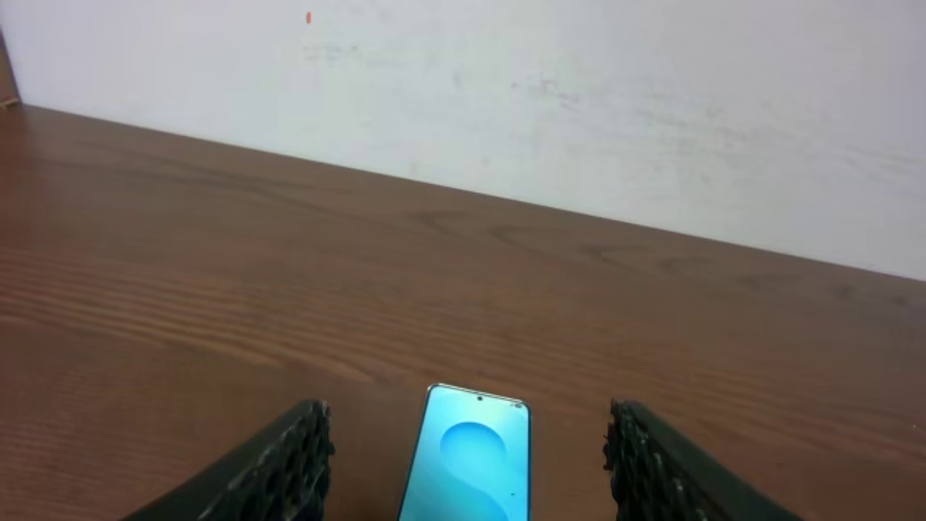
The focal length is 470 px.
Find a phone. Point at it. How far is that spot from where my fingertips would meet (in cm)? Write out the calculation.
Where the fingertips would meet: pixel (462, 427), depth: about 9.5 cm
Phone: pixel (468, 485), depth: about 25.2 cm
Forward = object depth - fingertip depth = 25.2 - 9.5 = 15.7 cm
Right of the fingertips: about 0.2 cm
Down from the fingertips: about 8.7 cm
Total distance = sqrt(forward^2 + right^2 + down^2) = sqrt(15.7^2 + 0.2^2 + 8.7^2) = 18.0 cm
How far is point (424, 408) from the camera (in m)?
0.302
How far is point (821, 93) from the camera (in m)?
0.555
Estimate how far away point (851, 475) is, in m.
0.329
